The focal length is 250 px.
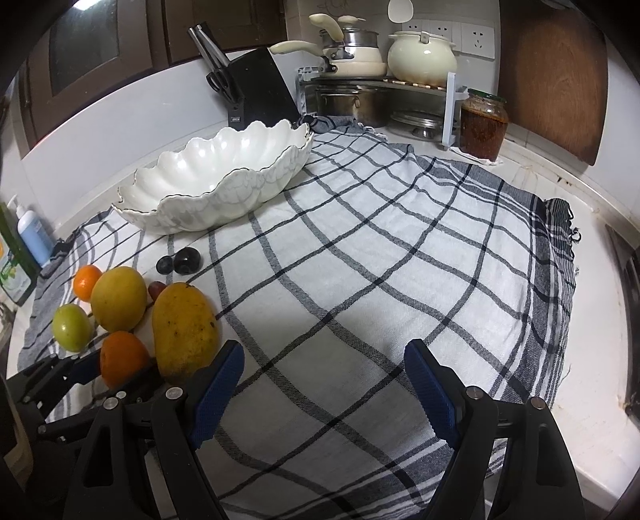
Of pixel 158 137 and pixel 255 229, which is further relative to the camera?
pixel 158 137

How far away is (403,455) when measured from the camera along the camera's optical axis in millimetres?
126

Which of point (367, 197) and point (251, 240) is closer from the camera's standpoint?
point (251, 240)

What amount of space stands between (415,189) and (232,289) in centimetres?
24.8

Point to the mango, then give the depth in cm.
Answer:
[184, 328], 13.6 cm

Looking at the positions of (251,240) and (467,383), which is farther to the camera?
(251,240)

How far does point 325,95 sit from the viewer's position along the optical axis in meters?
0.475

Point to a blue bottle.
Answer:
[34, 235]

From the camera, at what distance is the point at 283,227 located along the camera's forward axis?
25.2 centimetres

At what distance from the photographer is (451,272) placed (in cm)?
19.4

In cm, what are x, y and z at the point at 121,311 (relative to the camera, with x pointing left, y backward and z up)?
(16.0, -14.5, -2.9)

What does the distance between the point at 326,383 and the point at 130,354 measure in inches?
5.19

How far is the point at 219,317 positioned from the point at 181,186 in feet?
0.949

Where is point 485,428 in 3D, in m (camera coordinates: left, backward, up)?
(-0.048, -0.051, -0.045)

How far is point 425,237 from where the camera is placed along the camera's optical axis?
22.6cm

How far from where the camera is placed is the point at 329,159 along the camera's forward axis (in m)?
0.377

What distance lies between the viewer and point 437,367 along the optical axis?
3.39 inches

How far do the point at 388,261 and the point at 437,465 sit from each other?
171 mm

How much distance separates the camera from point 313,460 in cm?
12.2
